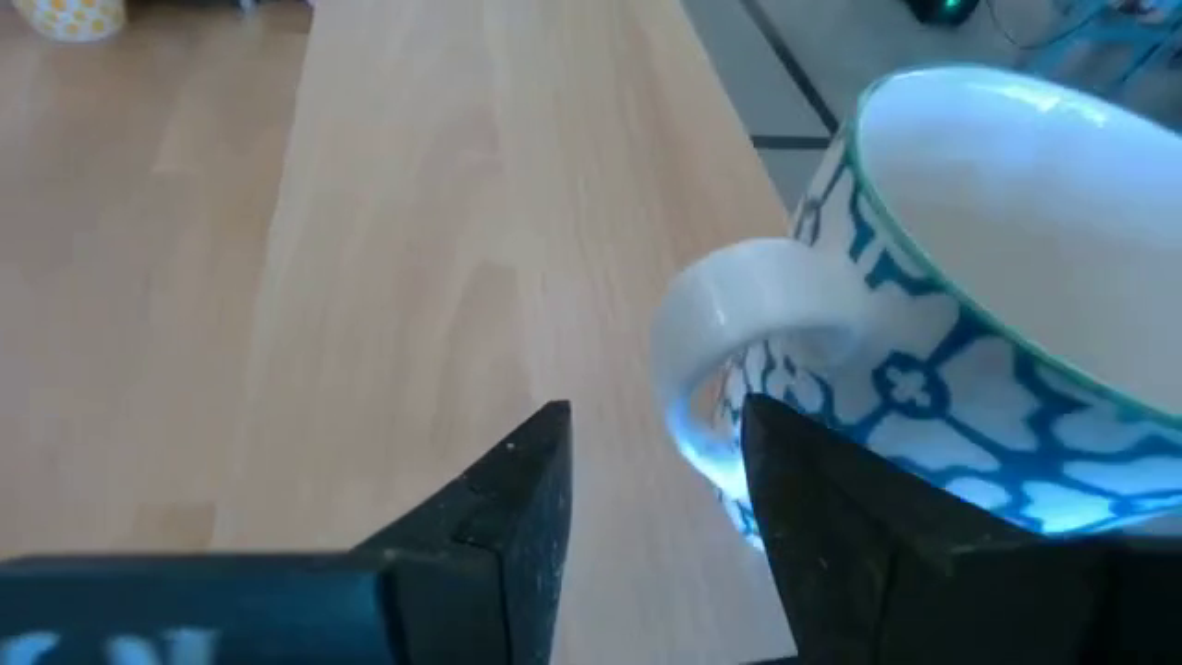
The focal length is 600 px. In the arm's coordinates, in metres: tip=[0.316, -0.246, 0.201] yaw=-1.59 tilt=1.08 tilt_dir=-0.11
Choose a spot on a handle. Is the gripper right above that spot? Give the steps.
Handle: pixel (769, 287)
Where the gripper would land: (585, 559)
Error right in the image ~ 0.014 m
Error up in the image ~ 0.012 m
Image right, in the arm's axes = (cos(yaw), sin(yaw)) = (cos(-1.59), sin(-1.59)) = (-0.019, -1.000)
Image up, in the arm's axes = (-sin(yaw), cos(yaw)) = (1.000, -0.019)
Move = error right * image right + error up * image up = 0.014 * (-0.019, -1.000) + 0.012 * (1.000, -0.019) = (0.012, -0.014) m
Goal = tip + move = (0.316, -0.246) + (0.012, -0.014) = (0.328, -0.260) m
Length of the move = sqrt(0.012**2 + (-0.014)**2) = 0.018 m
Lined up (within 0.02 m)? 0.018 < 0.02, so yes
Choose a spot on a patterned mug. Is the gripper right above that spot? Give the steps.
Patterned mug: pixel (953, 322)
Where the gripper would land: (585, 559)
Error right in the image ~ 0.034 m
Error up in the image ~ -0.001 m
Image right, in the arm's axes = (cos(yaw), sin(yaw)) = (cos(-1.59), sin(-1.59)) = (-0.019, -1.000)
Image up, in the arm's axes = (-sin(yaw), cos(yaw)) = (1.000, -0.019)
Move = error right * image right + error up * image up = 0.034 * (-0.019, -1.000) + (-0.001) * (1.000, -0.019) = (-0.002, -0.034) m
Goal = tip + move = (0.316, -0.246) + (-0.002, -0.034) = (0.314, -0.280) m
Length of the move = sqrt((-0.002)**2 + (-0.034)**2) = 0.034 m
Lined up (within 0.02 m)? 0.034 >= 0.02, so no
